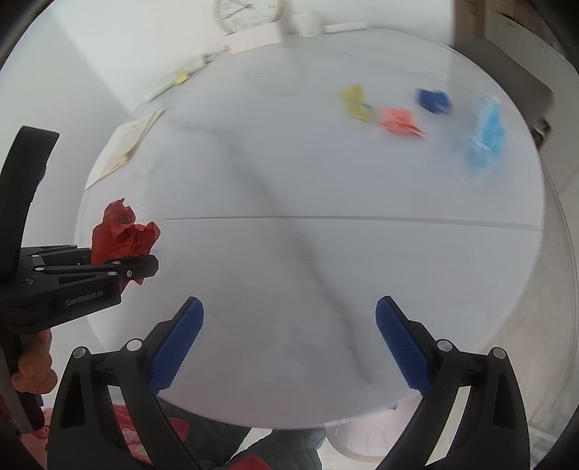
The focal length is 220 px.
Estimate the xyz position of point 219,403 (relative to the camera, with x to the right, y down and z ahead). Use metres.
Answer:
(-0.072, 0.173, 0.178)

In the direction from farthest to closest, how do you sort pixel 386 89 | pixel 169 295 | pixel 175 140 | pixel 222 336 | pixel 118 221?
pixel 175 140
pixel 386 89
pixel 169 295
pixel 222 336
pixel 118 221

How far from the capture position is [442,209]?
19.9 cm

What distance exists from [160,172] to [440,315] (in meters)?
0.471

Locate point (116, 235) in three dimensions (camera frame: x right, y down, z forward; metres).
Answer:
(-0.153, -0.002, 0.154)

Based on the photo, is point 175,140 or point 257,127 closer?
point 257,127

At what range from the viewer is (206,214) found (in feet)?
0.909

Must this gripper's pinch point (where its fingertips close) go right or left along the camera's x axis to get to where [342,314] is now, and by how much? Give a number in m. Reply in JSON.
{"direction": "right", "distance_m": 0.047}

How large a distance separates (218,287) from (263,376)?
0.106 metres

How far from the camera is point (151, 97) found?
0.599 meters

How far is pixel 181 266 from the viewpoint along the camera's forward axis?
256mm

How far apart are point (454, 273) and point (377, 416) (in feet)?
0.505

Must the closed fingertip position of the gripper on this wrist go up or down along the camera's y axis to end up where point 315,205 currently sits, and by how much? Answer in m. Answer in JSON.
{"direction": "up", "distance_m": 0.072}

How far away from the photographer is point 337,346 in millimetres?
179

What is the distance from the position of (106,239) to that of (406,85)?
49.3cm

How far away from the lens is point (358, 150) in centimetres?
25.6

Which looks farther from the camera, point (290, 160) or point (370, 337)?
point (290, 160)

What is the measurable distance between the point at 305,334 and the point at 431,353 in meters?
0.141

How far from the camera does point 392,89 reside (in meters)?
0.296

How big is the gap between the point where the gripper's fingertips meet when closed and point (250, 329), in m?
0.100

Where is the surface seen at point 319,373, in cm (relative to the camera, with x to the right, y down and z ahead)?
(2.7, 12.1, 17.2)

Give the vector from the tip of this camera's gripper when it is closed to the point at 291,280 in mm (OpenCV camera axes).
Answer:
(1, 4, 85)

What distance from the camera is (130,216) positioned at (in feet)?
0.559

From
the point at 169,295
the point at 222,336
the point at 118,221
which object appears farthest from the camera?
the point at 169,295

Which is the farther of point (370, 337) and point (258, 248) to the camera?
point (258, 248)

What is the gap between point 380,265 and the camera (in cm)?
19.7

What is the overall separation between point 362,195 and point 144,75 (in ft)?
3.801
